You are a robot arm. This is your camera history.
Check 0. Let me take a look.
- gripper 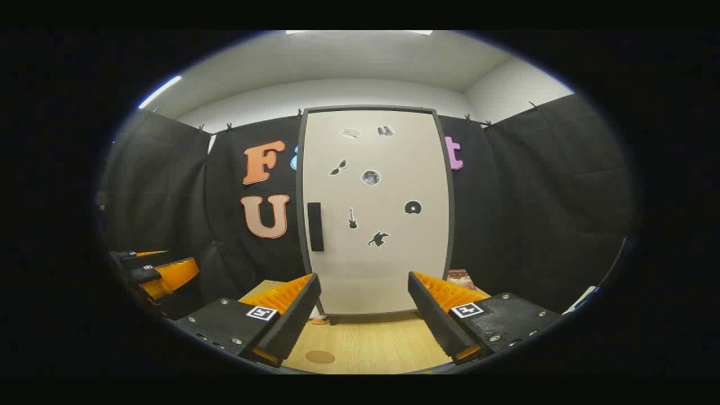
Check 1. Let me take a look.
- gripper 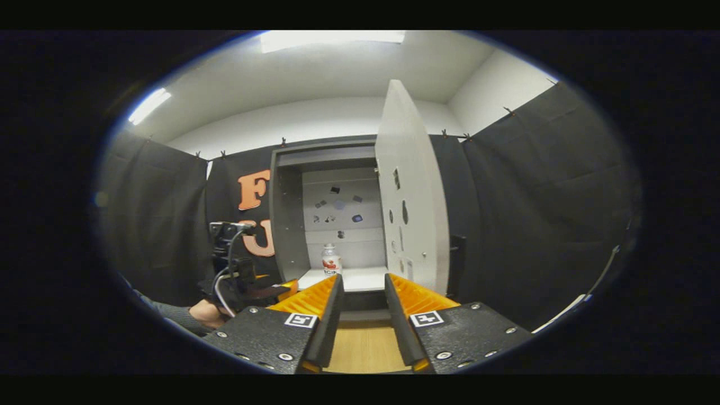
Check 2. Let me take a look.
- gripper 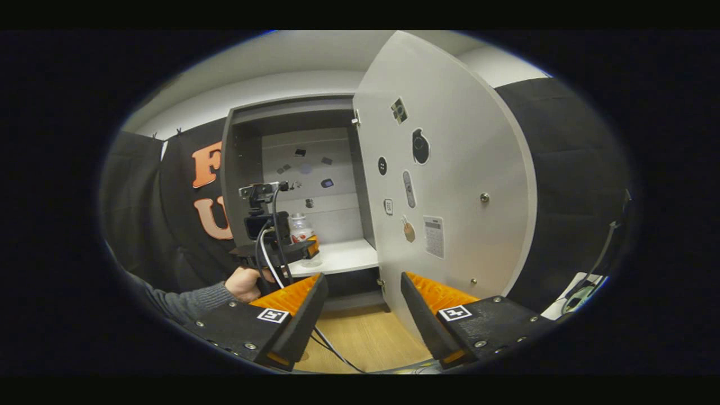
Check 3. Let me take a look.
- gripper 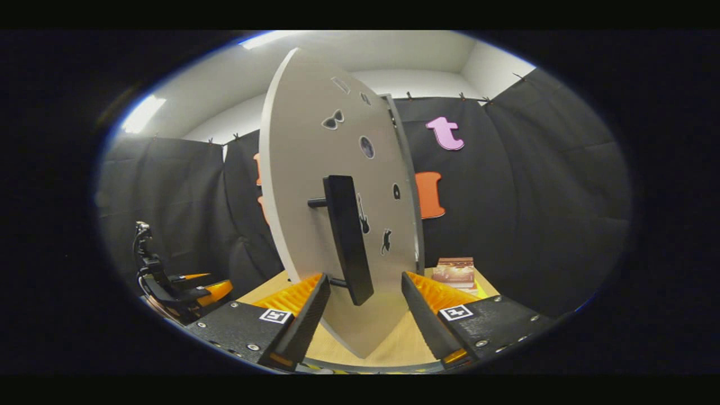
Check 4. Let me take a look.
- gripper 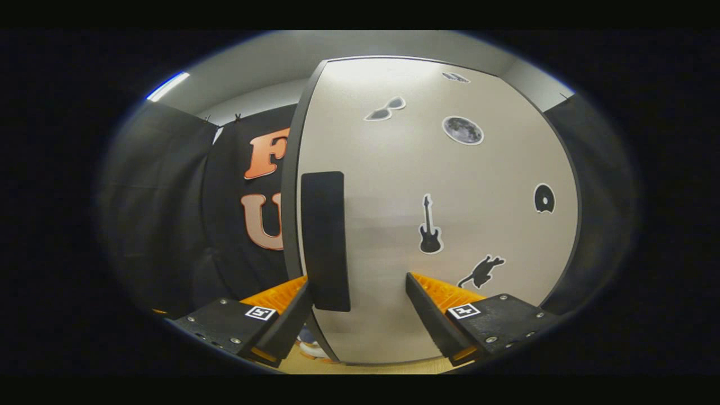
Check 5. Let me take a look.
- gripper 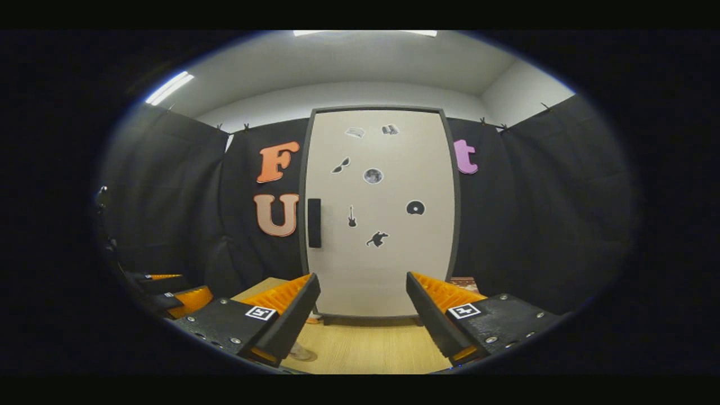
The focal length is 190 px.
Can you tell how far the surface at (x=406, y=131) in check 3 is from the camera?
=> 0.989 meters
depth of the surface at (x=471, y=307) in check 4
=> 0.066 meters
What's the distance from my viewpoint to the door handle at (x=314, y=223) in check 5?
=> 0.426 meters
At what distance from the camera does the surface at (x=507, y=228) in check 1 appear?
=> 0.898 meters
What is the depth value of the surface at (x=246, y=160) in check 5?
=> 1.109 meters
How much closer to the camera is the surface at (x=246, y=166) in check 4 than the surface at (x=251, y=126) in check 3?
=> 0.845 meters
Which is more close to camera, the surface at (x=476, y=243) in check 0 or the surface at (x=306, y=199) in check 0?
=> The surface at (x=306, y=199) in check 0
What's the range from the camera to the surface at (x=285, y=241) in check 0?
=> 1.051 meters
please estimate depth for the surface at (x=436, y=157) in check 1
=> 1.204 meters
